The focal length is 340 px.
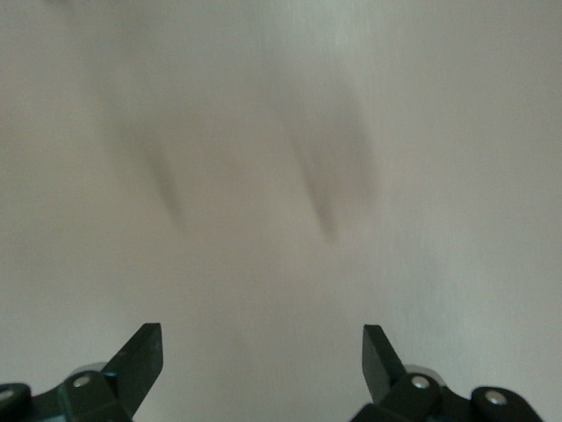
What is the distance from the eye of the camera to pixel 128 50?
0.20 m

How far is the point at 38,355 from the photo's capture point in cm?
27.5

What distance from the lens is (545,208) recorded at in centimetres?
18.7

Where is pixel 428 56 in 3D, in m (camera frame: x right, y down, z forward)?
(0.076, -0.083, 0.178)

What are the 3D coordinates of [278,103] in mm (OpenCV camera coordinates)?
(-3, -64, 196)

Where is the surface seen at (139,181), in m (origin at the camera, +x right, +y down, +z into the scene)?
(-0.095, -0.022, 0.222)

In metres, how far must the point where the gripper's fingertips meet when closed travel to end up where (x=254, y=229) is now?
0.08

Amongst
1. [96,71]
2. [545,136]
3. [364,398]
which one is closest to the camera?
[545,136]

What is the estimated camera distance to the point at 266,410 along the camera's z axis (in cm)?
25.2

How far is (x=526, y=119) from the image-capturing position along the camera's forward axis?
178 mm

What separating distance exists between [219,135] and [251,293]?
0.343 ft

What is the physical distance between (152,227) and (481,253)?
20.8 cm

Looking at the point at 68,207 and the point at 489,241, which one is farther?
the point at 68,207

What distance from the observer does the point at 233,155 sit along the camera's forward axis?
0.21 meters

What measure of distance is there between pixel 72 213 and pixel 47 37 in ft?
0.37

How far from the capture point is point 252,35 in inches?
7.45

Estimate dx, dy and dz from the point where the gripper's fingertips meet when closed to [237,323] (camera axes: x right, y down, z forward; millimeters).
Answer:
(-22, 13, 73)

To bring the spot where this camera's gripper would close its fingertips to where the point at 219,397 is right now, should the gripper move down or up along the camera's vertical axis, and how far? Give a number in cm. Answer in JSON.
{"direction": "down", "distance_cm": 7.6}

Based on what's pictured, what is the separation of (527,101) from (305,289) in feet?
0.54

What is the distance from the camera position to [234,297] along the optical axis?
0.762ft

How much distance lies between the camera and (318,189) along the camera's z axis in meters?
0.20

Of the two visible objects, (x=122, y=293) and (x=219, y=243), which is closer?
(x=219, y=243)

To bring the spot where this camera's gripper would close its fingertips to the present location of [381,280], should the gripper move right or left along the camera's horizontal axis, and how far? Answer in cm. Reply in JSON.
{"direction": "right", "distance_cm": 7.1}

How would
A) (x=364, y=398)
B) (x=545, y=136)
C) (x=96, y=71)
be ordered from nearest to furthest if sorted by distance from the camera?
(x=545, y=136)
(x=96, y=71)
(x=364, y=398)

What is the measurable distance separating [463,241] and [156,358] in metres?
0.17

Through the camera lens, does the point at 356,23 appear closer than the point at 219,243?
Yes
